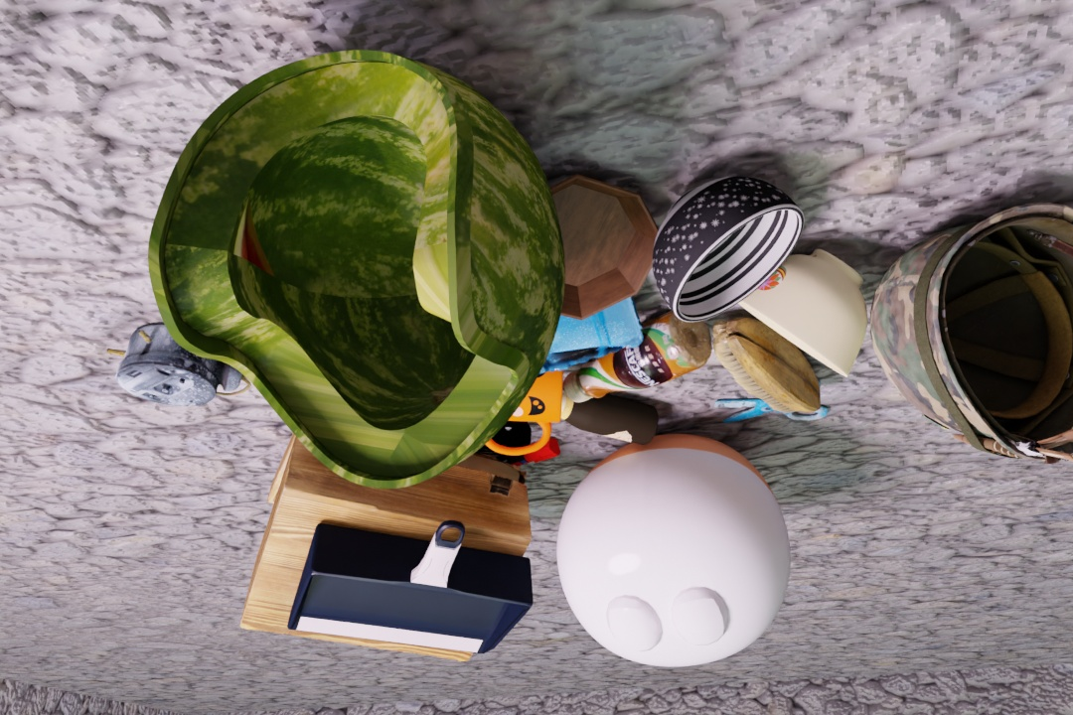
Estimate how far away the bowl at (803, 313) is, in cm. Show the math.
Edges: (743, 299), (850, 372)
Actual size across the line of sight ≈ 10.8 cm
Size in pixels = sqrt((850 - 743)^2 + (372 - 299)^2) = 130 px
Focal length ≈ 910 px
Depth = focal length * actual size / size in pixels = 910 * 10.8 / 130 = 75.6 cm
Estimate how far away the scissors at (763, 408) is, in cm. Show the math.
Edges: (714, 406), (828, 406)
Actual size across the line of sight ≈ 12.7 cm
Size in pixels = 828 - 714 = 114 px
Depth = focal length * actual size / size in pixels = 910 * 12.7 / 114 = 101.4 cm
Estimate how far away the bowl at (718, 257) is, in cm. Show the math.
Edges: (664, 301), (788, 195)
Actual size across the line of sight ≈ 12.3 cm
Size in pixels = sqrt((788 - 664)^2 + (301 - 195)^2) = 163 px
Depth = focal length * actual size / size in pixels = 910 * 12.3 / 163 = 68.7 cm
